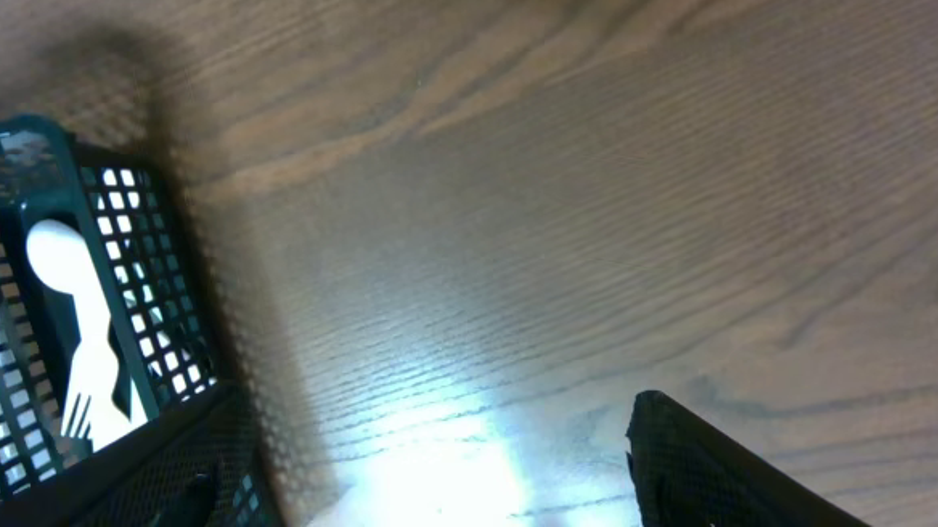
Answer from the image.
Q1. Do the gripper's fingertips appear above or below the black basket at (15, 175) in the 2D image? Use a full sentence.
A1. The gripper's fingertips appear below the black basket at (15, 175) in the 2D image.

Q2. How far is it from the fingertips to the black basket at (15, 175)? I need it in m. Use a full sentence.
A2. The separation between the fingertips and the black basket at (15, 175) measures 0.298 m.

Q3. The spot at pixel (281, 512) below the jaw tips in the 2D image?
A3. Yes.

